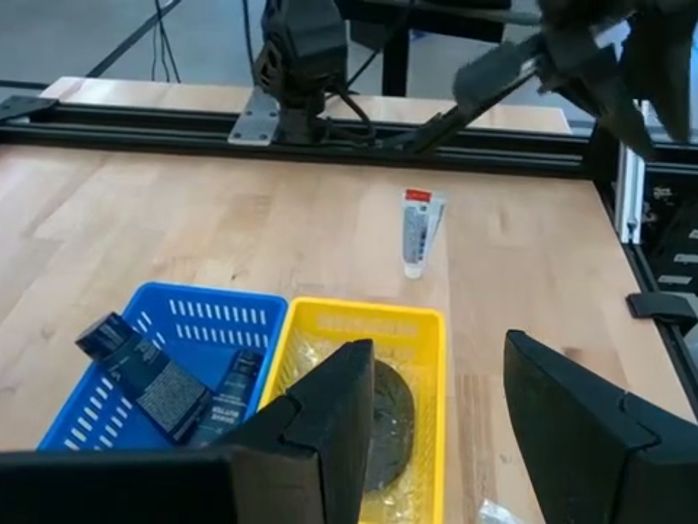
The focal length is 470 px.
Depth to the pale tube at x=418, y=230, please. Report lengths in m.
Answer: 0.391
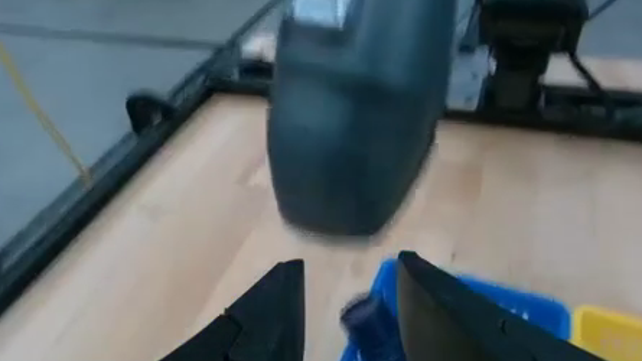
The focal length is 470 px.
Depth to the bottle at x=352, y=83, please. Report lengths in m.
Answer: 0.104
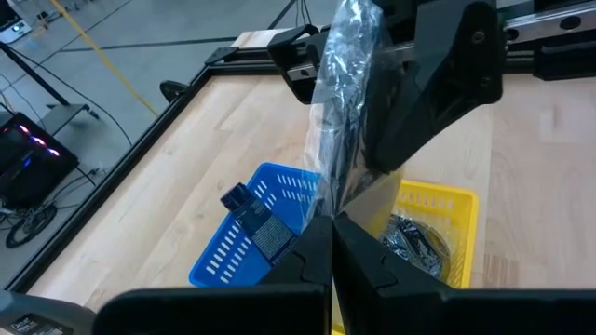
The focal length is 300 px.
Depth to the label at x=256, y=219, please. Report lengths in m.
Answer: 0.307
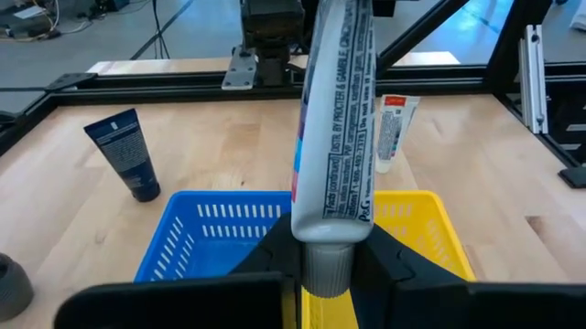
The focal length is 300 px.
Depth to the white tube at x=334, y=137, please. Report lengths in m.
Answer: 0.073
